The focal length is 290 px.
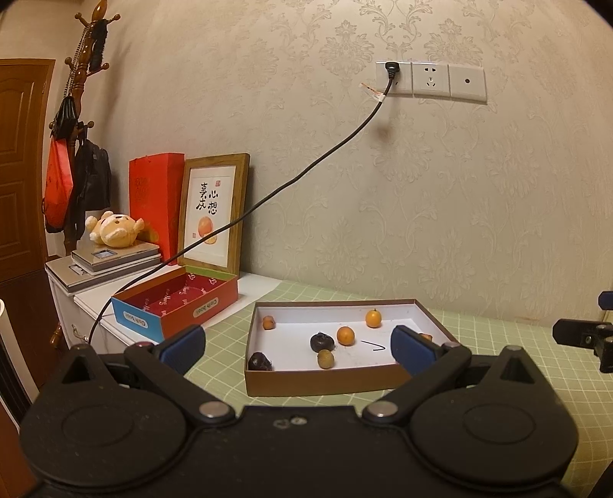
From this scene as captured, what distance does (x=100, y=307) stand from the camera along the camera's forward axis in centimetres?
55.5

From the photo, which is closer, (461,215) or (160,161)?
(461,215)

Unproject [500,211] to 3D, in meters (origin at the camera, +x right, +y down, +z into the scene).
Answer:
(0.442, -0.108, 0.515)

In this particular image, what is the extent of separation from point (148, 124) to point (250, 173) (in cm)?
58.7

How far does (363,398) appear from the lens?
352 millimetres

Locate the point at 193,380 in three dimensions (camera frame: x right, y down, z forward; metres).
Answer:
(-0.158, 0.177, 0.372)

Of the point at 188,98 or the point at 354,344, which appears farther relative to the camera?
the point at 188,98

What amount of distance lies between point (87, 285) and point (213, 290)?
0.43 meters

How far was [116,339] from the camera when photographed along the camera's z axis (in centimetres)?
47.9

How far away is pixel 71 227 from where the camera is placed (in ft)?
3.14

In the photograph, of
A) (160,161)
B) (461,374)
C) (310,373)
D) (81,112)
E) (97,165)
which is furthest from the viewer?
(81,112)

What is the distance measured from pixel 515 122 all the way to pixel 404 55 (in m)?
0.30

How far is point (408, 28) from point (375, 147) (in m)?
0.34

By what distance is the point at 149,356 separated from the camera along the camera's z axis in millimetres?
84

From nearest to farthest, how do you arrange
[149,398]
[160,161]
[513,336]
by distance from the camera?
[149,398]
[513,336]
[160,161]

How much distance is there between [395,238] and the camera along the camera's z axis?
2.112 feet

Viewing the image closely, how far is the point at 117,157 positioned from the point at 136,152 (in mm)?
186

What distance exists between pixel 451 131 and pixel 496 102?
0.14 m

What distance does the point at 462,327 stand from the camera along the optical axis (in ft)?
1.72

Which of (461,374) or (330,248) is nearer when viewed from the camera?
(461,374)

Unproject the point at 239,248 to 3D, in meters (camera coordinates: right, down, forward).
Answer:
(-0.166, -0.030, 0.766)

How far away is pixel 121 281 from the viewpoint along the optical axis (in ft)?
2.34

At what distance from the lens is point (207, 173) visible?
2.603 ft
